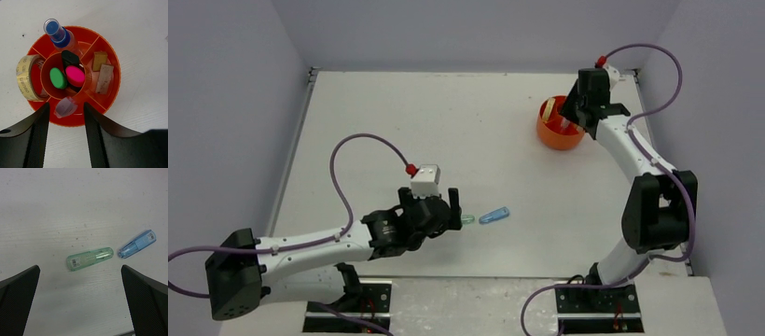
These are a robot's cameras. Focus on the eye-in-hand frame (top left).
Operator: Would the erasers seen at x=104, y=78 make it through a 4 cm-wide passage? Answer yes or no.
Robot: Yes
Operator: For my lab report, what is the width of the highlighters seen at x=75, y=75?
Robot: 2.4 cm
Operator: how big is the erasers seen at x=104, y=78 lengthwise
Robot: 5.3 cm
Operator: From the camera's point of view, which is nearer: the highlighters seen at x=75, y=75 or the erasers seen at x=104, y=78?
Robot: The highlighters
